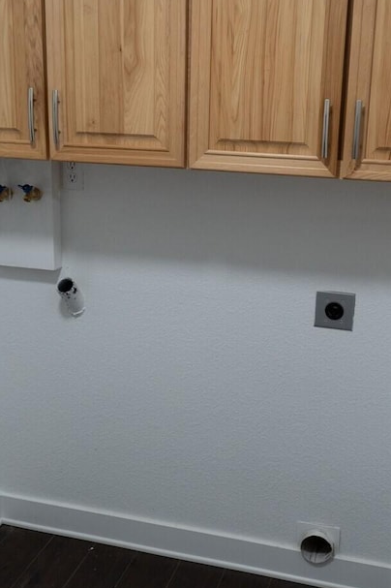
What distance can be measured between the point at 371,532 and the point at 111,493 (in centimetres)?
88

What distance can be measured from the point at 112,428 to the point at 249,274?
0.73m

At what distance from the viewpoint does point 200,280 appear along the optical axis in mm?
2307

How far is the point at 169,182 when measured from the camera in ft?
7.41

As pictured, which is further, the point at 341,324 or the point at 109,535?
the point at 109,535

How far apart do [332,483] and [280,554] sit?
311 millimetres

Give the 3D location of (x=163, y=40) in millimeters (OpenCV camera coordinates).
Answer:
(-79, -623, 1827)

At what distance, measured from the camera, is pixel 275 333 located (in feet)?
7.47

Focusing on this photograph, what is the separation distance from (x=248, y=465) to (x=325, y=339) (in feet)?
1.66

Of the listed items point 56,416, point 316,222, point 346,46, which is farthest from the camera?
point 56,416

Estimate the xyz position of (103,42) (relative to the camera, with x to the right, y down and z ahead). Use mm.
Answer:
(-232, -633, 1874)

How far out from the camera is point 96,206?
2.35 meters

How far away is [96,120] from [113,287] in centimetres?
64

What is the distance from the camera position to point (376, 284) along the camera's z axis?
2.14m

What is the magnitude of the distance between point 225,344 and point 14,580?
3.36ft

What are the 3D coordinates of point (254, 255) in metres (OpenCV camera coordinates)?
(0.18, -0.12, 2.23)

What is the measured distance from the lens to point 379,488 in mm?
2298

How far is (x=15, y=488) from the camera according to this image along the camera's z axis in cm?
271

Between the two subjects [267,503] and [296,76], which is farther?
[267,503]

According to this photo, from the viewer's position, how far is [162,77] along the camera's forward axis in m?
1.85

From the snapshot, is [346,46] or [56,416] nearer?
[346,46]

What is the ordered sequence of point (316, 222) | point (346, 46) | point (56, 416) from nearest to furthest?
point (346, 46)
point (316, 222)
point (56, 416)

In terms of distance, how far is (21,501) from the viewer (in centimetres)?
269
